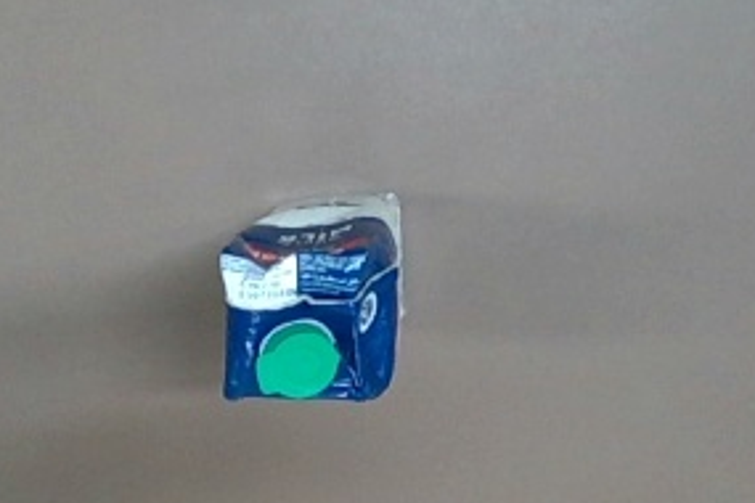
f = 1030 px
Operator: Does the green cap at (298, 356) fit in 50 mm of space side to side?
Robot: yes
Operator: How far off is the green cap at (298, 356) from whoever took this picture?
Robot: 0.424 m
